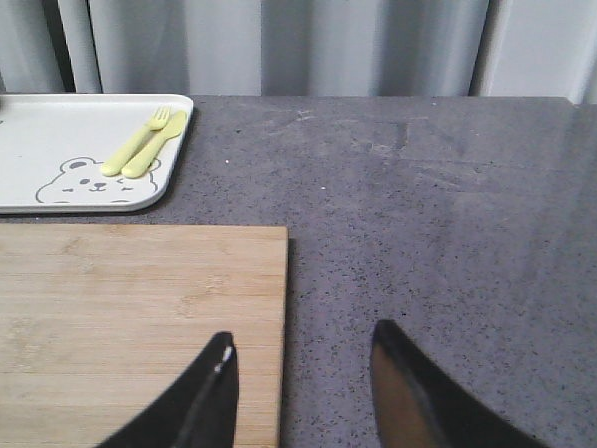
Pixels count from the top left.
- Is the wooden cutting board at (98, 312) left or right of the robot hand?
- Left.
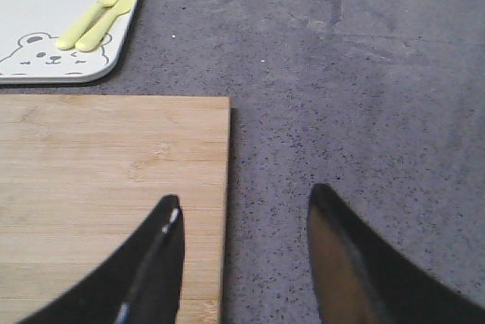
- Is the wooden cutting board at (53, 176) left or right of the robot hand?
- Left.
